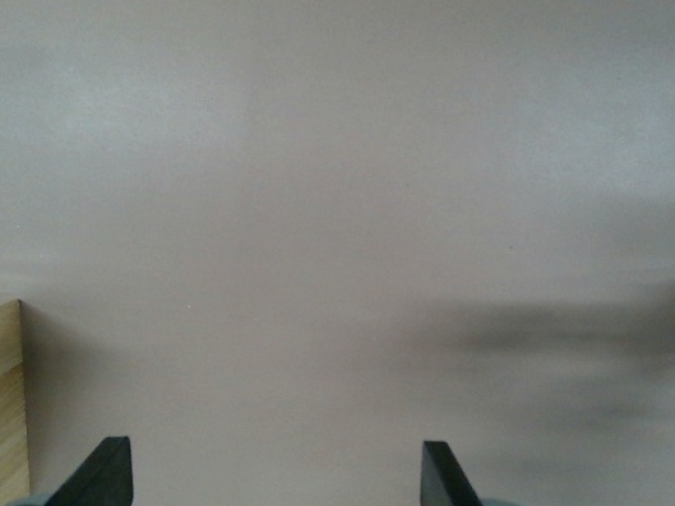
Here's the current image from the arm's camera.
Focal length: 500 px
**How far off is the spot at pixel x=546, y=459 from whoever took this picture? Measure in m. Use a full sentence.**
Seen from the camera, the spot at pixel x=546, y=459 lies at a depth of 0.565 m.

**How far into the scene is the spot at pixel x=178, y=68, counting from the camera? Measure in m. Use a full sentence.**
Relative to the camera, the spot at pixel x=178, y=68 sits at a depth of 0.497 m.

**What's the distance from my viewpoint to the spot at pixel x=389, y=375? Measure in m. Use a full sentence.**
The estimated depth of the spot at pixel x=389, y=375 from the camera is 0.548 m.

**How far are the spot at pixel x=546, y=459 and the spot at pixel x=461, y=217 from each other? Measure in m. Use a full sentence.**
The Euclidean distance from the spot at pixel x=546, y=459 to the spot at pixel x=461, y=217 measures 0.298 m.

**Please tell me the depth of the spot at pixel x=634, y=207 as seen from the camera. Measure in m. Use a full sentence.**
The spot at pixel x=634, y=207 sits 0.524 m from the camera.

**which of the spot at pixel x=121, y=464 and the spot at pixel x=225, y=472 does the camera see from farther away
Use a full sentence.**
Between the spot at pixel x=121, y=464 and the spot at pixel x=225, y=472, the greater distance from the camera belongs to the spot at pixel x=225, y=472.

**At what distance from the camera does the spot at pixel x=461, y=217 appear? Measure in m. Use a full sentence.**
Along the camera's viewing axis, the spot at pixel x=461, y=217 is 0.523 m out.

